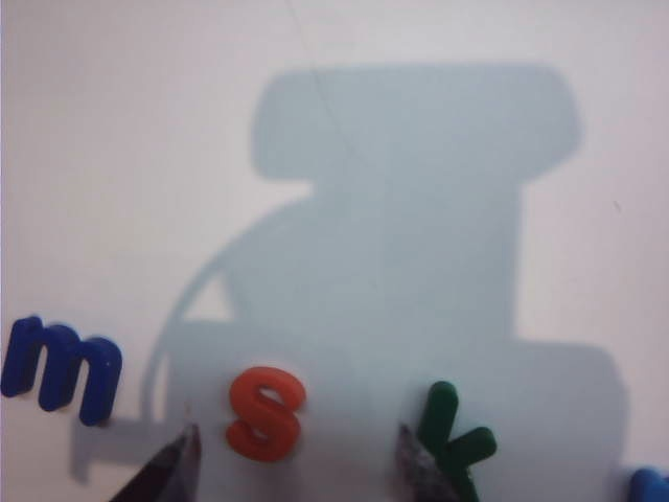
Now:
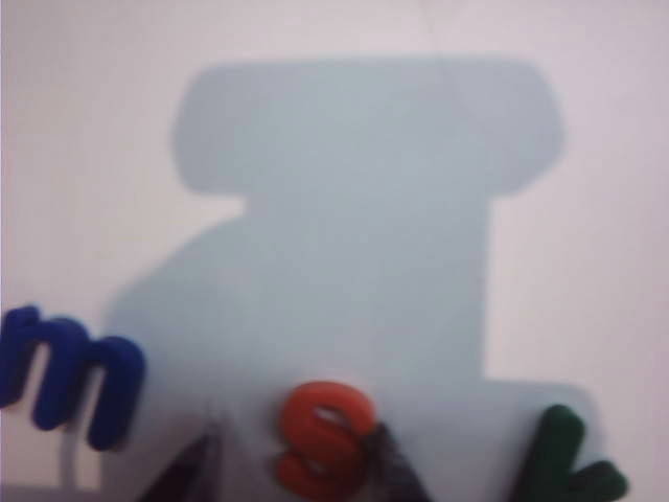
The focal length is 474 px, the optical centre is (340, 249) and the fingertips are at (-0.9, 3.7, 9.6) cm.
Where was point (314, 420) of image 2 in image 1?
[256, 397]
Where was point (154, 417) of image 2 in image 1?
[129, 400]
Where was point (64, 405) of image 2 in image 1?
[64, 393]
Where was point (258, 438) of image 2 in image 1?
[213, 411]
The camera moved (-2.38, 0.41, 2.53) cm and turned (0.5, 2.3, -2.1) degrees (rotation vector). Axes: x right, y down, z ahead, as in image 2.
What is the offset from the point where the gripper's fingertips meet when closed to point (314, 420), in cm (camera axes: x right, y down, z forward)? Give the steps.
Same point in image 1: (256, 397)
Lens distortion: small
With the camera's turn undone = (256, 397) rotated by (-0.5, -2.3, 2.1) degrees = (230, 399)
Disparity in x = 230 - 314 = -84 px
Pixels from centre = 230 - 340 = -110 px
Depth = (focal length · move right - pixels from centre · move ahead) / disparity = (474 · (-2.38) - (-110) · 2.53) / (-84) = (-1128.12 - (-278.3)) / (-84) = -849.82 / (-84) = 10.1 cm
Right of the camera = (x - centre x) · depth / focal length = (314 - 340) · 10.1 / 474 = -0.6 cm
Down from the camera = (y - centre y) · depth / focal length = (420 - 249) · 10.1 / 474 = 3.6 cm
From the fingertips = (right, down, depth) - fingertips = (-0.6, 3.6, 10.1) - (-0.9, 3.7, 9.6) = (0.3, -0.1, 0.5) cm
Would closing now pinch that exact spot? maybe
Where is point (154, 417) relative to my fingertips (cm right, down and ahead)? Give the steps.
Same point in image 1: (129, 400)
Lens distortion: small
With the camera's turn undone = (129, 400) rotated by (-0.5, -2.3, 2.1) degrees = (100, 399)
Disparity in x = 100 - 154 = -54 px
Pixels from centre = 100 - 340 = -240 px
Depth = (focal length · move right - pixels from centre · move ahead) / disparity = (474 · (-2.38) - (-240) · 2.53) / (-54) = (-1128.12 - (-607.2)) / (-54) = -520.92 / (-54) = 9.6 cm
Right of the camera = (x - centre x) · depth / focal length = (154 - 340) · 9.6 / 474 = -3.8 cm
Down from the camera = (y - centre y) · depth / focal length = (417 - 249) · 9.6 / 474 = 3.4 cm
From the fingertips = (right, down, depth) - fingertips = (-3.8, 3.4, 9.6) - (-0.9, 3.7, 9.6) = (-2.9, -0.3, 0.0) cm
Would closing now pinch that exact spot? maybe
